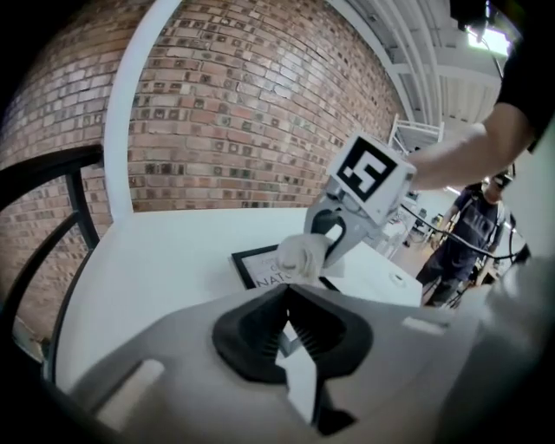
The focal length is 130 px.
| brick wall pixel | (244, 112) |
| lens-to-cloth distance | 7 inches |
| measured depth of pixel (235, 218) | 15 inches |
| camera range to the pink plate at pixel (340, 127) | Not in the image |
